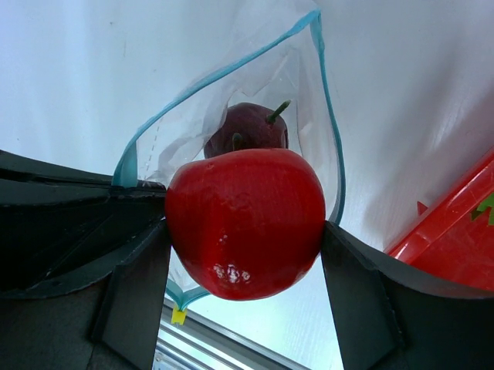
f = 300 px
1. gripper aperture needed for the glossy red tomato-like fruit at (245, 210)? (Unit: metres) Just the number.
0.069
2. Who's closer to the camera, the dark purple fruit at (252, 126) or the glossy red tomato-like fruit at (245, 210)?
glossy red tomato-like fruit
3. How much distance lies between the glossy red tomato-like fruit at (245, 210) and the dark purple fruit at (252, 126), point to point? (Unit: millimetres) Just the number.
78
